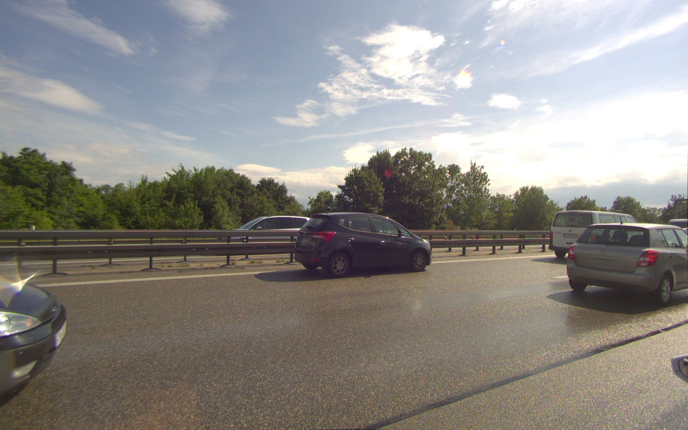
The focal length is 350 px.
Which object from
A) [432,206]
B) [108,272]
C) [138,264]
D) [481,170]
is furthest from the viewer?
[481,170]

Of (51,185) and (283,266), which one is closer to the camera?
(283,266)

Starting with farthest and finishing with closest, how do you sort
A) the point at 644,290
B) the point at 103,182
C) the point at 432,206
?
the point at 103,182, the point at 432,206, the point at 644,290

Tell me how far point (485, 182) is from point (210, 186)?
41831 millimetres

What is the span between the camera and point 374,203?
4650cm

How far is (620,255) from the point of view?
254 inches

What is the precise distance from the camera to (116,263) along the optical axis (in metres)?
10.3

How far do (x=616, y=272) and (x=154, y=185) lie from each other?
59697 millimetres

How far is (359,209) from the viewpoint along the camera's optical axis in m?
42.8

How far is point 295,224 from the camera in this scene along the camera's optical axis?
29.3 ft

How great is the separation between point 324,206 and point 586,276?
133 feet

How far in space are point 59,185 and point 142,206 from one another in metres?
11.1

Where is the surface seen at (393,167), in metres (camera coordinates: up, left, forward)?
(6.58, -6.42, 48.61)

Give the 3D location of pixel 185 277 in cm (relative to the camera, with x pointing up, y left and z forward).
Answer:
(-129, 361, 791)

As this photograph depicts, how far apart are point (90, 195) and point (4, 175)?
1593 centimetres

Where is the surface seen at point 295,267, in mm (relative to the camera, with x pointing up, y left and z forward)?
(-1330, 1411, 9703)

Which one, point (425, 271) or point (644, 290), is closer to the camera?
point (644, 290)

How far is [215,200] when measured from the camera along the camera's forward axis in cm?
5080

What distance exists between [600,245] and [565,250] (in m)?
0.63

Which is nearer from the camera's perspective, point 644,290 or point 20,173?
point 644,290

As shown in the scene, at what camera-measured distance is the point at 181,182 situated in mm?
60216

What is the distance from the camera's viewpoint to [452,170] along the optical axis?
55.2 meters

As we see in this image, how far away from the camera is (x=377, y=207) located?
42934 mm
